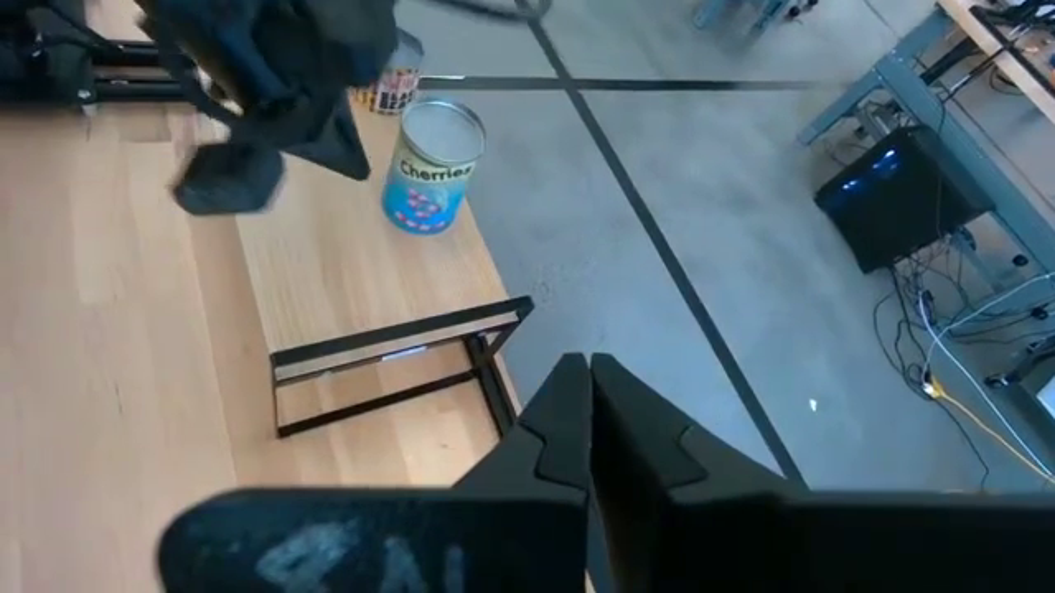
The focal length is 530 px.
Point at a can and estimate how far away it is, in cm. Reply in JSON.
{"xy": [437, 154], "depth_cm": 40.0}
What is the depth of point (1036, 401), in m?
2.295
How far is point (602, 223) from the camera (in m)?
2.021
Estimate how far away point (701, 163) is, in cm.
247.2
